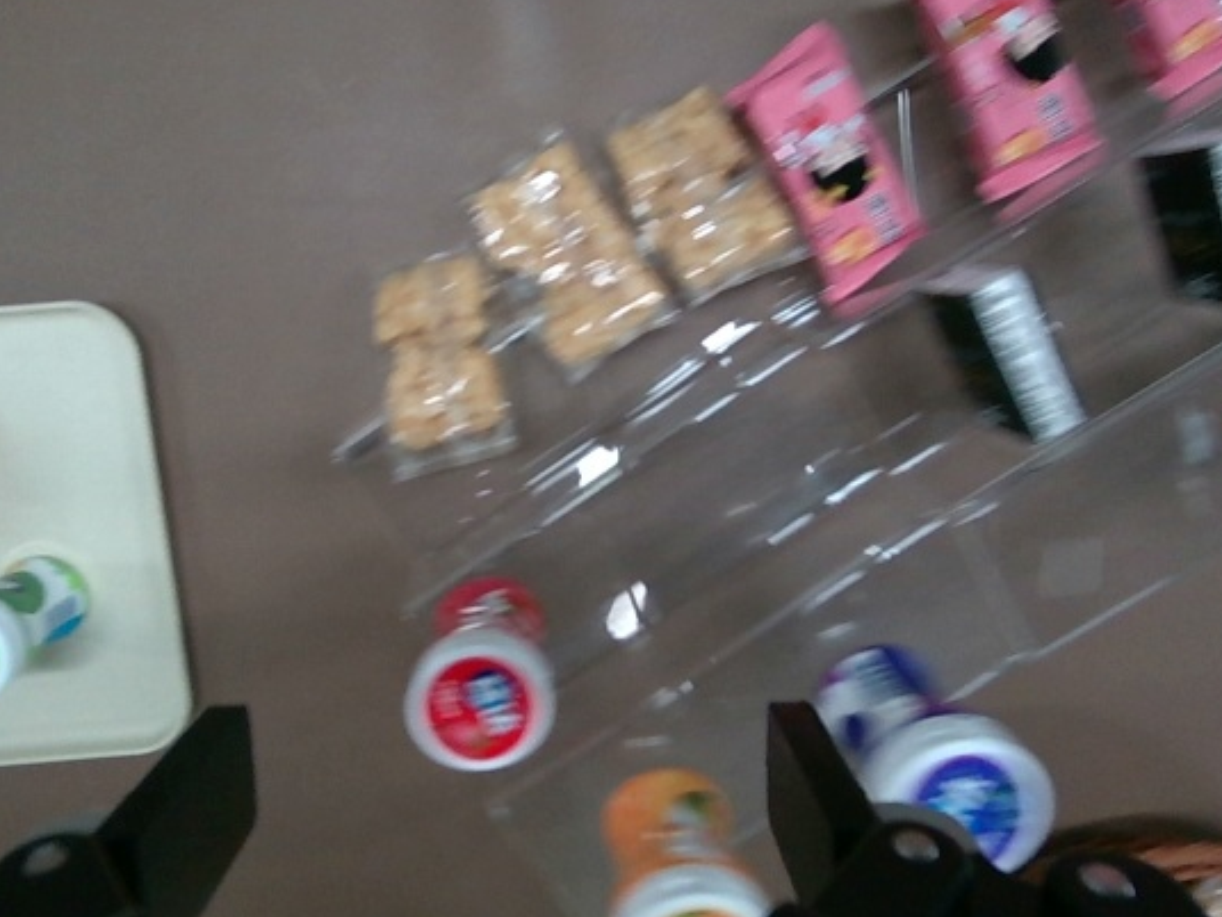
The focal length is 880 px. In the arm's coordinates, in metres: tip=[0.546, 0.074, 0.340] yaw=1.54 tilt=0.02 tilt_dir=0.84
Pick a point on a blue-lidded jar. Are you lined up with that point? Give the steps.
Blue-lidded jar: at (951, 774)
Where the gripper would land: (550, 416)
Error right in the picture ≈ 0.136 m
Error up in the picture ≈ -0.092 m
Picture right, in the arm's axes = (cos(yaw), sin(yaw)) = (cos(1.54), sin(1.54)) = (0.031, 1.000)
Picture up, in the arm's axes = (-sin(yaw), cos(yaw)) = (-1.000, 0.031)
Move = error right × picture right + error up × picture up = 0.136 × (0.031, 1.000) + (-0.092) × (-1.000, 0.031) = (0.096, 0.133) m
Goal = tip + move = (0.546, 0.074) + (0.096, 0.133) = (0.642, 0.207) m
Distance to move = √(0.096² + 0.133²) = 0.164 m
Lined up (within 0.02 m)? 0.164 ≥ 0.02, so no
